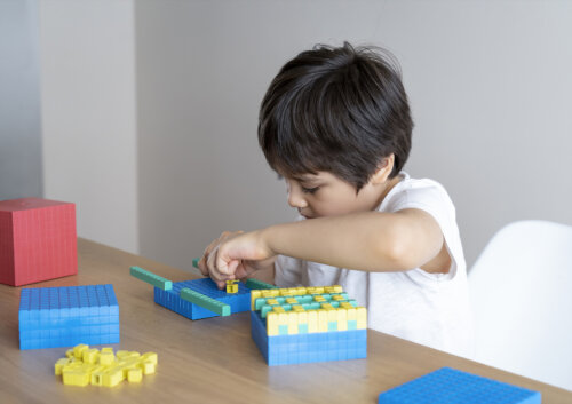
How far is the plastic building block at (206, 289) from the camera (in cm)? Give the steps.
Edges: (154, 301), (250, 289)
Real span ≈ 13.4 cm
Span in the image = √((250 - 154)² + (301 - 289)²) = 97 px
Focal length ≈ 650 px
Distance = focal length · real span / span in the image = 650 · 13.4 / 97 = 89.8 cm
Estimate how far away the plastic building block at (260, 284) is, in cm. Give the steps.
Edges: (246, 286), (275, 286)
Real span ≈ 4.2 cm
Span in the image = 275 - 246 = 29 px
Distance = focal length · real span / span in the image = 650 · 4.2 / 29 = 94.1 cm
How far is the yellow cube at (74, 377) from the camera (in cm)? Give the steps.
Edges: (61, 377), (90, 377)
Real span ≈ 2.9 cm
Span in the image = 90 - 61 = 29 px
Distance = focal length · real span / span in the image = 650 · 2.9 / 29 = 65.0 cm
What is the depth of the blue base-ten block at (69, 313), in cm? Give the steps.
Edges: (18, 319), (119, 314)
Real span ≈ 11.9 cm
Span in the image = √((119 - 18)² + (319 - 314)²) = 101 px
Distance = focal length · real span / span in the image = 650 · 11.9 / 101 = 76.6 cm
